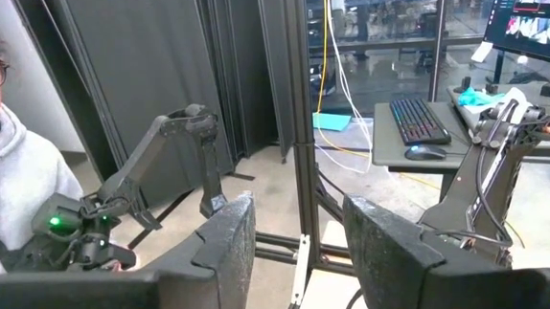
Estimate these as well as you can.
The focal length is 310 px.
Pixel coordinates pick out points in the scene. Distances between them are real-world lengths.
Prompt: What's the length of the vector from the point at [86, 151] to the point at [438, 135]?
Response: They're about 2.40 m apart.

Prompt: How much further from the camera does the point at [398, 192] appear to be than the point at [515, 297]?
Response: Around 2.29 m, I think.

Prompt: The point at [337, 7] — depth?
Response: 3.35 m from the camera.

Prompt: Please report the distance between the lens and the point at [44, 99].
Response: About 2.68 m.

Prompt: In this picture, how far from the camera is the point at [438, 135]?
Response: It's 1.12 m away.

